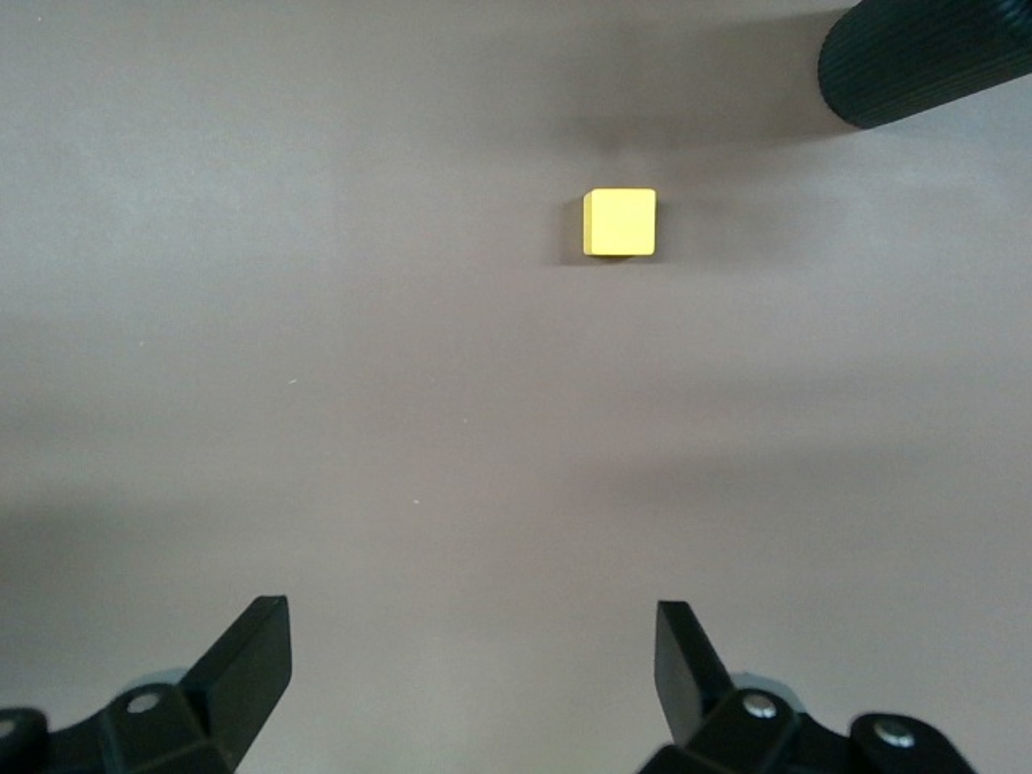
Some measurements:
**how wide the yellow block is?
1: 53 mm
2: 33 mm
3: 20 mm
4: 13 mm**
1

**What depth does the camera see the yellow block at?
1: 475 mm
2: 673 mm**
1

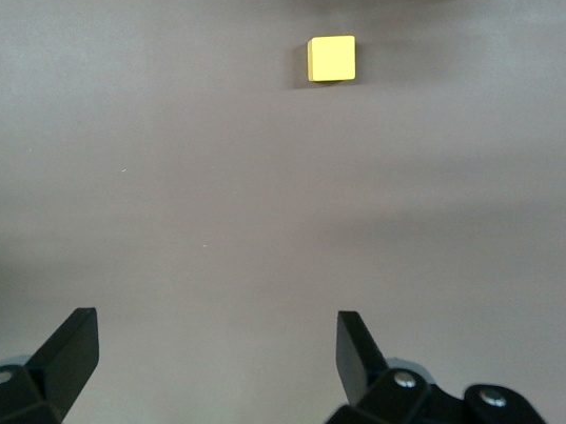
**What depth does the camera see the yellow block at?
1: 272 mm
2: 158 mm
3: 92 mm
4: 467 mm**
4

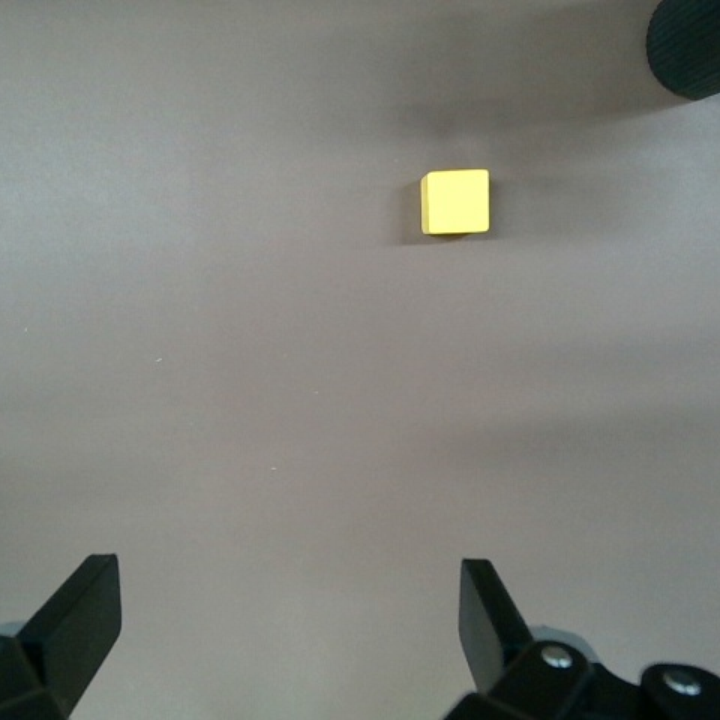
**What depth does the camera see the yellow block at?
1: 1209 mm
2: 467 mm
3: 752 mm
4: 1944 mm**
2

